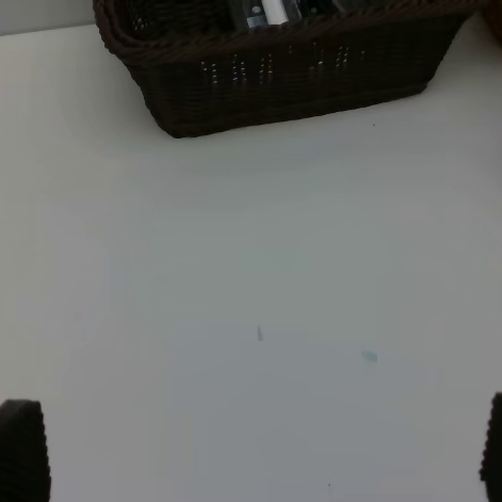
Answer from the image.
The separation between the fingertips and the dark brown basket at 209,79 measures 40 cm.
